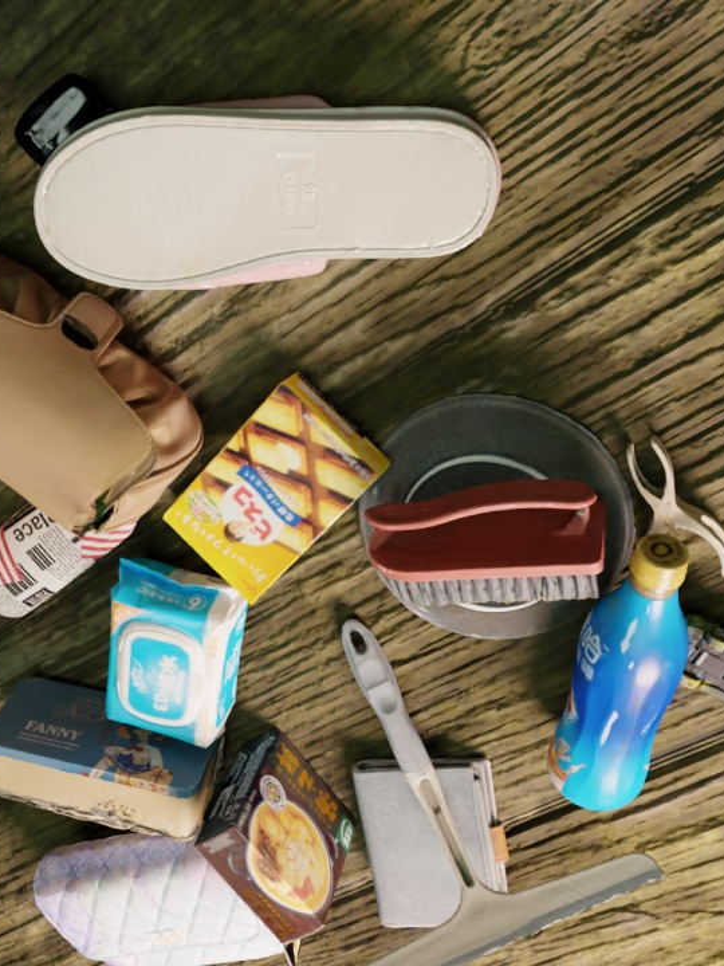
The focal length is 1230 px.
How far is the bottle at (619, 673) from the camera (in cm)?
76.4
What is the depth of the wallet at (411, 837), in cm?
91.3
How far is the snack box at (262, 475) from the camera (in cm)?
81.7
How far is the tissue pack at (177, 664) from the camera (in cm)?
88.8
